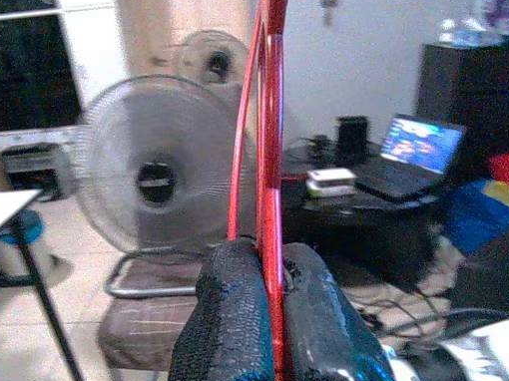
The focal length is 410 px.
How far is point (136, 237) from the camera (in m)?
1.019
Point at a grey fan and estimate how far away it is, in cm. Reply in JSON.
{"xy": [154, 148], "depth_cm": 91.8}
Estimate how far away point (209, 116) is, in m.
0.895
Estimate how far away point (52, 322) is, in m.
1.133
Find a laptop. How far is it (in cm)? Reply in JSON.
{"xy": [409, 156], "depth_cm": 163.6}
